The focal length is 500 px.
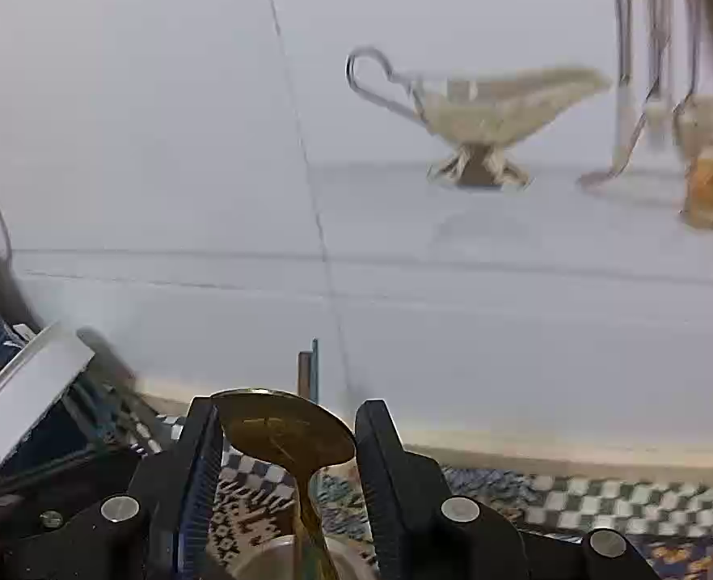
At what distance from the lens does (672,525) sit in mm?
306

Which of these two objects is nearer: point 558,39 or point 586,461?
point 558,39

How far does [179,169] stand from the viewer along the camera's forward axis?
0.30m

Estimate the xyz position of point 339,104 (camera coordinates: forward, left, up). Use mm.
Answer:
(251, 7, 98)

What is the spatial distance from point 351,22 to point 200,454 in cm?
21.2

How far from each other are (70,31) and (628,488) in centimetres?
52.2

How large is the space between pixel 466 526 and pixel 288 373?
1.079 ft

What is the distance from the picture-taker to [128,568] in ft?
0.20

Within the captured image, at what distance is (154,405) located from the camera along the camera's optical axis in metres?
0.45

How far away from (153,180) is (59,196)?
108 millimetres

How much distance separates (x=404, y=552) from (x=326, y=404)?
1.098 ft

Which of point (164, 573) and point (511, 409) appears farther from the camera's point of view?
point (511, 409)

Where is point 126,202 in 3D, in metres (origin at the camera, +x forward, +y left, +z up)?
(0.333, 0.166, 0.065)

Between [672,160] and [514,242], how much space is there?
0.335ft

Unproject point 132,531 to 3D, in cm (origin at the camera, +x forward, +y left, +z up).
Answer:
(6.5, 3.4, -3.8)

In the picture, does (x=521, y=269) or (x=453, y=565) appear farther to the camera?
(x=521, y=269)

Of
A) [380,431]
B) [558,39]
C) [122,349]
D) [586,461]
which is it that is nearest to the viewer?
[380,431]

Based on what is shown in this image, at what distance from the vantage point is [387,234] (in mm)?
292

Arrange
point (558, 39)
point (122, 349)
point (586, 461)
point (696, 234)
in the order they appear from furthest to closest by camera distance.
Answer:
point (122, 349)
point (586, 461)
point (696, 234)
point (558, 39)

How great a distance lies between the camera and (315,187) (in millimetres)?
286

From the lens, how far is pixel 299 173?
0.928 feet

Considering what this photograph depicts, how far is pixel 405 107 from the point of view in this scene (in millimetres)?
243

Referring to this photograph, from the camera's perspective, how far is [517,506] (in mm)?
347
